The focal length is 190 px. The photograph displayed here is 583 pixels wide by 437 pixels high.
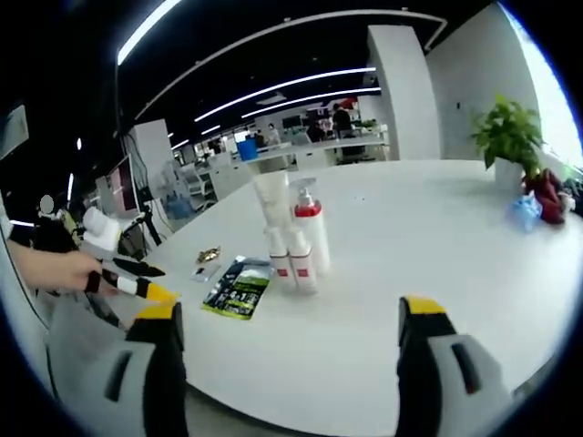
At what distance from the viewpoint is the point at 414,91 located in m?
1.69

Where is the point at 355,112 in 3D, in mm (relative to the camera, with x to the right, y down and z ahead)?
(2106, -3359, 5192)

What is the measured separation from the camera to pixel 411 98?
1766mm

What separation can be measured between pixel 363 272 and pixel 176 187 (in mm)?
4032

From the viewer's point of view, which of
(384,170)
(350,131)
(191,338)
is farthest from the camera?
(350,131)

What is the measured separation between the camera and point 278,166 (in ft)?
12.71

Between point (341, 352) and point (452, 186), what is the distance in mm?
690

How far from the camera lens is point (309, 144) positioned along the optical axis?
10.218 feet

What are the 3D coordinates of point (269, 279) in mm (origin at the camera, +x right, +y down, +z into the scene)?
(-38, 114, 338)

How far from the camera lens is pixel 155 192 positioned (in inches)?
140.58

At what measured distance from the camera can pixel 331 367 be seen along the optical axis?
0.541 feet

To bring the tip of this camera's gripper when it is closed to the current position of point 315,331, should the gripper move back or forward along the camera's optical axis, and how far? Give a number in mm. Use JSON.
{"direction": "forward", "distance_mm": 91}

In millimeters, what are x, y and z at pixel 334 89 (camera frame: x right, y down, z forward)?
(1373, -3913, 4785)

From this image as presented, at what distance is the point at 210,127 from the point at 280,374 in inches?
234.85

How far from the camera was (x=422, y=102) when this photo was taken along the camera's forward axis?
5.671 ft

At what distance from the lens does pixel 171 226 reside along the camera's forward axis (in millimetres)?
3078

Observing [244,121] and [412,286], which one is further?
[244,121]

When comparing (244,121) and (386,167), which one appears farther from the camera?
(244,121)

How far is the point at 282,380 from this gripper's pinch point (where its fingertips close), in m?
0.14

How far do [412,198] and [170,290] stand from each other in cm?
69.9

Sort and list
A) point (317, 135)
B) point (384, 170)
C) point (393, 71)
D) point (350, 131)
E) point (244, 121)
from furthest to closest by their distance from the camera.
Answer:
1. point (244, 121)
2. point (317, 135)
3. point (350, 131)
4. point (393, 71)
5. point (384, 170)

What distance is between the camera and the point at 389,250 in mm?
327

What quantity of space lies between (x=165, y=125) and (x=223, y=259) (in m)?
5.21

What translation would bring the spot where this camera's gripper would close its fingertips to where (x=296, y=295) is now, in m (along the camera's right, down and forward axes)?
(-0.001, 0.071, 0.162)

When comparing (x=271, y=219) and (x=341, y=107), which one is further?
(x=341, y=107)

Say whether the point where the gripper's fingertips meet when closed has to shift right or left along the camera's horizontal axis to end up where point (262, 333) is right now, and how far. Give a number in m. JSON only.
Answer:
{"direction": "left", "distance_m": 0.049}

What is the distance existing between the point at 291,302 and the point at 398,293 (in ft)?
0.54
